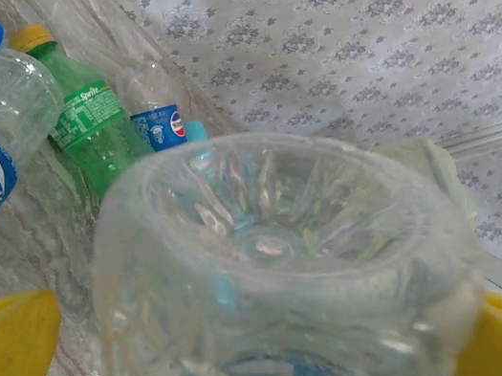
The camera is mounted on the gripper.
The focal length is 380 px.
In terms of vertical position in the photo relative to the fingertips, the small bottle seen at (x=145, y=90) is further up.
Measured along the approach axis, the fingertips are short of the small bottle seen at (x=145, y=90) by 293 millimeters.
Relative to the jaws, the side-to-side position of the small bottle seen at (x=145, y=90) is 96 millimeters left.
